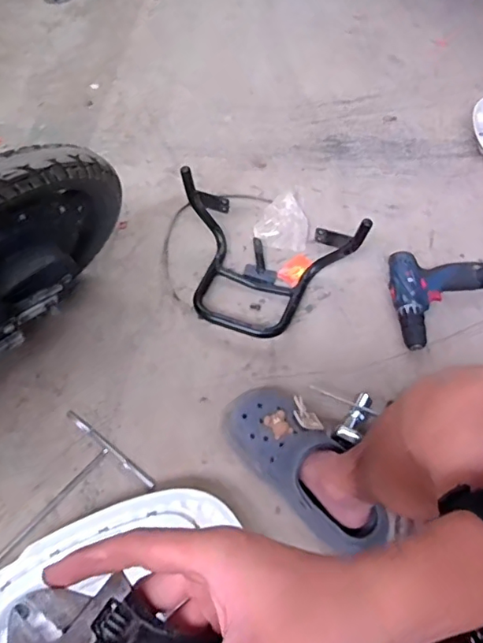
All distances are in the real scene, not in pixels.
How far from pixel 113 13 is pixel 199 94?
44.4cm

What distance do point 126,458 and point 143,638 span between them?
541mm

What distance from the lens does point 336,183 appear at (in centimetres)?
107.8

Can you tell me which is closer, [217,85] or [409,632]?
[409,632]

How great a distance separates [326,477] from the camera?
67.9cm

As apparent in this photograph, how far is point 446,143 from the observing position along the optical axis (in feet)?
3.756

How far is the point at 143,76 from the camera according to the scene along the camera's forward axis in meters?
1.296

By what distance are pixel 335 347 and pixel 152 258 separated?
37.8 centimetres

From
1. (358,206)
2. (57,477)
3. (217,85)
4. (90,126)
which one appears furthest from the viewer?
(217,85)

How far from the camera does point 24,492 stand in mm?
785

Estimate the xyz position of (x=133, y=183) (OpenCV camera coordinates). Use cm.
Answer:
(-22.5, -28.9, 108.9)

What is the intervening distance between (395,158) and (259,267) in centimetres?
43.0

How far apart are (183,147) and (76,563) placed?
3.346 ft

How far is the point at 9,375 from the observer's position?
866 millimetres

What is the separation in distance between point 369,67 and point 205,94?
0.455 metres

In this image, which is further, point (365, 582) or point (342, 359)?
point (342, 359)

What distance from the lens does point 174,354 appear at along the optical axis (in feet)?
2.906

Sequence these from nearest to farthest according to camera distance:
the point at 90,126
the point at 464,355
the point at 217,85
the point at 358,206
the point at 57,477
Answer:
the point at 57,477 → the point at 464,355 → the point at 358,206 → the point at 90,126 → the point at 217,85

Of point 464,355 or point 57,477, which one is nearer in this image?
point 57,477

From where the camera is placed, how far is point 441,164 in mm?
1112

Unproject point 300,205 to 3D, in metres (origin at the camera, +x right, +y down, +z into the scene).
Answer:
(0.119, -0.233, 1.037)

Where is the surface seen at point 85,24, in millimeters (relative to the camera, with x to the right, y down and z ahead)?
(-434, -825, 1409)

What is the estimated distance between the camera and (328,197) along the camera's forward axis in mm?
1060
